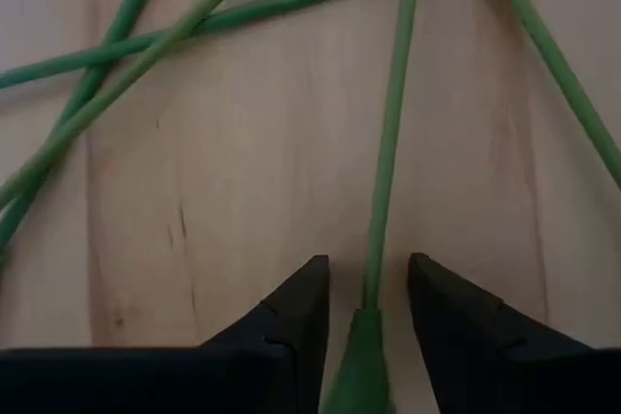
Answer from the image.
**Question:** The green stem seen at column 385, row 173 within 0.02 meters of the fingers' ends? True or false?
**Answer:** False.

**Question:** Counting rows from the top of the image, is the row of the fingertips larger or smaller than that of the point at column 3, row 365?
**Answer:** Smaller.

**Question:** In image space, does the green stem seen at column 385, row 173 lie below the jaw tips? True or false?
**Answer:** False.

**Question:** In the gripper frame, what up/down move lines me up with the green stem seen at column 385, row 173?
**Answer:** 0.028 meters up.

